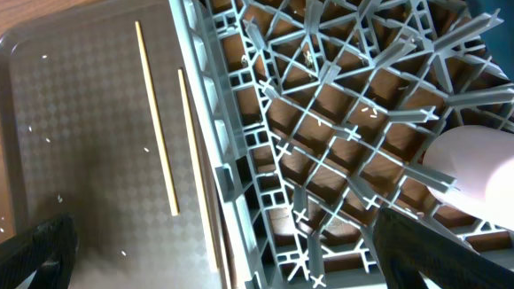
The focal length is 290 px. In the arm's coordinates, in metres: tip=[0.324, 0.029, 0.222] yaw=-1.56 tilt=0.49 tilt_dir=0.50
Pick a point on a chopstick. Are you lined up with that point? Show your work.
Chopstick: at (158, 129)
Spot straight below the gripper: (278, 163)
Gap right in the image ≈ -0.146 m
Gap up in the image ≈ 0.035 m
Image right, in the arm's axes = (cos(yaw), sin(yaw)) = (cos(-1.56), sin(-1.56)) = (0.011, -1.000)
Image up, in the arm's axes = (-sin(yaw), cos(yaw)) = (1.000, 0.011)
Move = gap right · image right + gap up · image up = -0.146 · (0.011, -1.000) + 0.035 · (1.000, 0.011) = (0.033, 0.146) m
Target = tip + move = (0.324, 0.029) + (0.033, 0.146) = (0.357, 0.175) m
Length of the move = √(0.033² + 0.146²) = 0.150 m
Lined up (within 0.02 m)? 0.150 ≥ 0.02, so no
